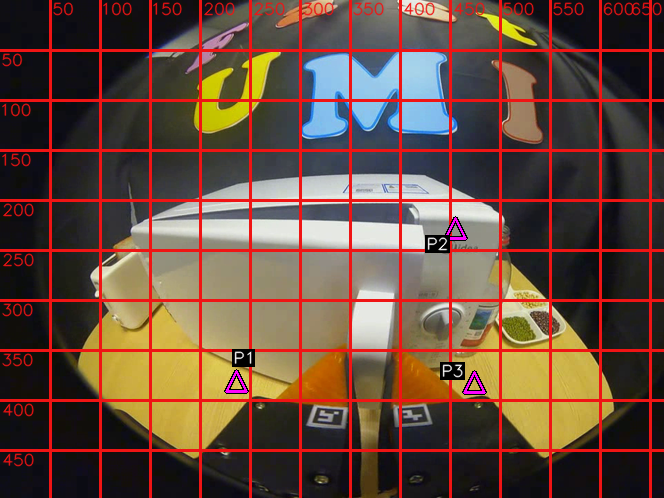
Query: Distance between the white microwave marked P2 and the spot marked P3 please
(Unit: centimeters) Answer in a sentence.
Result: Going straight from the white microwave marked P2 to the spot marked P3 covers 25 centimeters.
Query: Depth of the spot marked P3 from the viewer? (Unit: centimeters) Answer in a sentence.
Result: From where the picture was taken, the spot marked P3 is about 20 centimeters away.
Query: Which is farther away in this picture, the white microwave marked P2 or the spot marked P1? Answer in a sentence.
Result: Of the white microwave marked P2 and the spot marked P1, the more remote from the camera is the spot marked P1.
